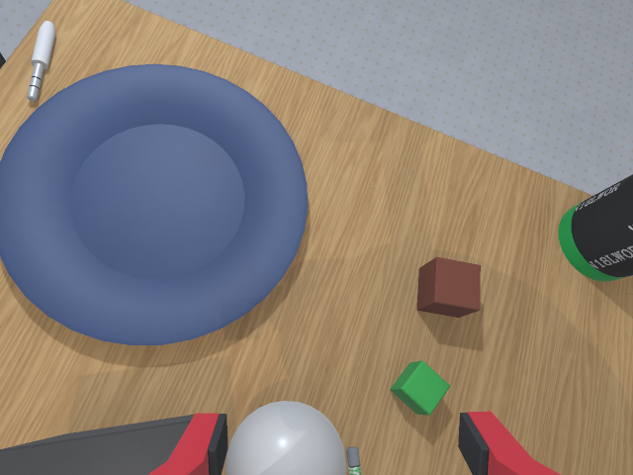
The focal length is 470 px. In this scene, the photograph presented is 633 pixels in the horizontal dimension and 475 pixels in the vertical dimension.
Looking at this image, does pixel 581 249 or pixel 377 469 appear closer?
pixel 377 469

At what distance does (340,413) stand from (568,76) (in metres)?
1.841

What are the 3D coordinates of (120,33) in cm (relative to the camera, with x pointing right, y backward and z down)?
(-15.6, -36.6, -16.2)

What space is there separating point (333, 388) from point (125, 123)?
0.783 feet

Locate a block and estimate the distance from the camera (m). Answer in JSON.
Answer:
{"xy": [420, 388], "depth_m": 0.297}

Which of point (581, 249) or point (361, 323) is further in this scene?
point (581, 249)

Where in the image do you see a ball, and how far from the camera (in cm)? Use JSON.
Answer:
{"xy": [286, 442], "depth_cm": 23.5}

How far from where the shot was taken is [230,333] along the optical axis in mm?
308

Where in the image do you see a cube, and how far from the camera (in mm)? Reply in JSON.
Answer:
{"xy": [449, 287], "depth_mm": 314}

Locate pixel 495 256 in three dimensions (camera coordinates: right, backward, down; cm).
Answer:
(13.7, -36.4, 1.5)

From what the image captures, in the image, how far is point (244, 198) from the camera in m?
0.337

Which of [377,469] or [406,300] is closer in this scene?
[377,469]

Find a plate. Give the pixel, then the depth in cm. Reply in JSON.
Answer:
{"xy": [148, 205], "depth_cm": 32.2}

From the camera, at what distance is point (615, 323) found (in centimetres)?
36.5

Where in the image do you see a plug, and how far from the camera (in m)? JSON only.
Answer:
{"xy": [41, 57], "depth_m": 0.335}

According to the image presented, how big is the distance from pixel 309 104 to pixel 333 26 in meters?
1.395

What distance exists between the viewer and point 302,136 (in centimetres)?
36.7

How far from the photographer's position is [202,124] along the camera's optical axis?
0.347 meters

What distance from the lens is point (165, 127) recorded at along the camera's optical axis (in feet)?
1.125

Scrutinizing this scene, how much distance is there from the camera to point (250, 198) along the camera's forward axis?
0.336m

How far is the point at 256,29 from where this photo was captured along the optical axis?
1.559 meters

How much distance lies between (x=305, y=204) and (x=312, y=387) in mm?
124
